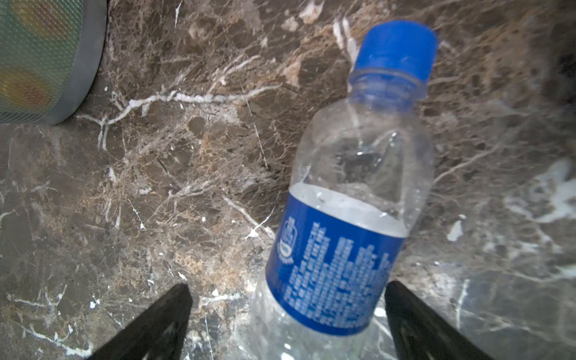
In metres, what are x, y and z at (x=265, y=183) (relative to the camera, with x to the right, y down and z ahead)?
(-0.016, 0.004, 0.145)

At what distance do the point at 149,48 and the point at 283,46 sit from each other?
0.404 ft

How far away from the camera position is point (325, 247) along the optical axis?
0.075 meters

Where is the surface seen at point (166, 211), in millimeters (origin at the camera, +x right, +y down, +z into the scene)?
(-107, 28, 178)

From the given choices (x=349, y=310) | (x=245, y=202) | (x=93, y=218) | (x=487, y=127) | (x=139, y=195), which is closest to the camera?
(x=349, y=310)

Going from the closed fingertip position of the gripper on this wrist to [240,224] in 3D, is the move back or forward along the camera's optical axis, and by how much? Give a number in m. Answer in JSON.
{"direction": "forward", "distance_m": 0.060}

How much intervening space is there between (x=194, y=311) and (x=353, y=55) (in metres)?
0.222

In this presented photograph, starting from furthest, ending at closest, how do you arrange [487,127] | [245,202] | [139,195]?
1. [139,195]
2. [245,202]
3. [487,127]

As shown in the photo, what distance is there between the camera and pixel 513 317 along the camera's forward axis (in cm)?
10.4

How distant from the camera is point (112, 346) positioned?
2.42 inches

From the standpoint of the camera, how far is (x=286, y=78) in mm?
134

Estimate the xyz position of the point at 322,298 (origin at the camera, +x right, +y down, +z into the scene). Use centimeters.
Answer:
(1.3, 4.2, 7.6)

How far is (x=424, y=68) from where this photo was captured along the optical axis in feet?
0.252

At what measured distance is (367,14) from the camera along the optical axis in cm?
11.6

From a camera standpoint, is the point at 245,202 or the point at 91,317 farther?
the point at 91,317

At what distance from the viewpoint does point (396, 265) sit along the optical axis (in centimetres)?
12.1

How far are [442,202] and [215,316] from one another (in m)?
0.185

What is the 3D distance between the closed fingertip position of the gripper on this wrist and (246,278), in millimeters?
73

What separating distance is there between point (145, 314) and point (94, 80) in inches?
8.99

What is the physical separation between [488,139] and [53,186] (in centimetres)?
40.0

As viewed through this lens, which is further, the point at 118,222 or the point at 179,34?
the point at 118,222

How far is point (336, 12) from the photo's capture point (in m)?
0.121

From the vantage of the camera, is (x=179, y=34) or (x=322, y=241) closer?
(x=322, y=241)

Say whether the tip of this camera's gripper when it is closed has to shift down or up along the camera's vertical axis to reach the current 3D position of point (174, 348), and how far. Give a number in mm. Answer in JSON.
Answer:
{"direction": "down", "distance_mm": 17}

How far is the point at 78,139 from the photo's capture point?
0.213 meters

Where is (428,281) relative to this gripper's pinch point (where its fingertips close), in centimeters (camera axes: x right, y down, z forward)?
(8.2, 0.5, 2.1)

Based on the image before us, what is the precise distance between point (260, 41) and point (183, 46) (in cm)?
6.8
